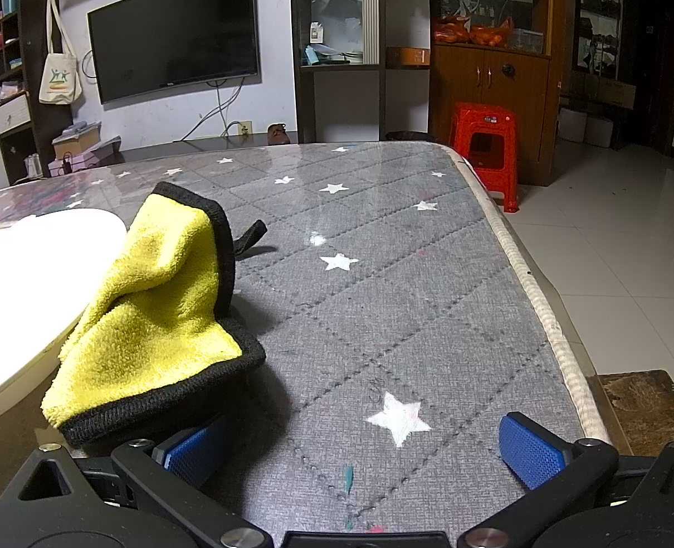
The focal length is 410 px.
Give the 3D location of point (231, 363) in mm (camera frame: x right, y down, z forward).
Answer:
(-39, 32, 146)

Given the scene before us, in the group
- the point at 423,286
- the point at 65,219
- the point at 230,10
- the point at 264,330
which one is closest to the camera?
the point at 264,330

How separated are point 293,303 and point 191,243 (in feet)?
0.23

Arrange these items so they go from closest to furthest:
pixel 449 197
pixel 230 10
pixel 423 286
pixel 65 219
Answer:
pixel 423 286 → pixel 65 219 → pixel 449 197 → pixel 230 10

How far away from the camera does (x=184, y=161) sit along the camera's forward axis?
51.1 cm

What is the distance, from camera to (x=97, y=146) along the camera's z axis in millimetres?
2186

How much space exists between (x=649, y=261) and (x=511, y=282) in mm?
1893

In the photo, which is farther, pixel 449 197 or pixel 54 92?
pixel 54 92

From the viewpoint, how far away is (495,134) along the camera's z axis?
5.976ft

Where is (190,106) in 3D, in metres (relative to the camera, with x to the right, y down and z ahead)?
(-0.861, -0.993, 2.204)

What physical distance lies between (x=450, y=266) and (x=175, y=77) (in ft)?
7.78

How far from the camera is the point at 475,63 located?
1.94 meters

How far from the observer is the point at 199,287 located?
0.17 metres

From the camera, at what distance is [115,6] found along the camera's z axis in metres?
1.80

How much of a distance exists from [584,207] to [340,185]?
2203 mm

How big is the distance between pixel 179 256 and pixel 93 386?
0.227 ft

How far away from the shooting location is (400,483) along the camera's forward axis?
0.13 meters

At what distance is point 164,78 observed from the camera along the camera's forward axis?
207.4cm

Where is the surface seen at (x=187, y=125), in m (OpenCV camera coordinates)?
(-0.893, -0.896, 2.264)

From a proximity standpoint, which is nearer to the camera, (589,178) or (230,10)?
(230,10)

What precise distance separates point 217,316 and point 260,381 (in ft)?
0.12

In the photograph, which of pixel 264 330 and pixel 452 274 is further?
pixel 452 274

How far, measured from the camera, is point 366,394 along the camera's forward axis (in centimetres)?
16.7
